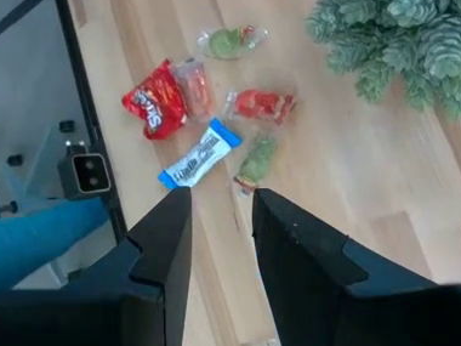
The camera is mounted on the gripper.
To close the horizontal gap between the red packet near [154, 100] and the gripper by moving only the red packet near [154, 100], should it be shifted right or left?
A. left
B. right
-> B
Which image half, left or right, should the arm drop a lid in so it is on the other side from the red packet near [154, 100]?
A. left
B. right
-> B
Rotating the picture 90 degrees counterclockwise, which would sit farther left, the red packet near [154, 100] or the blue-and-white bar near [199, 157]?
A. the blue-and-white bar
B. the red packet
-> B
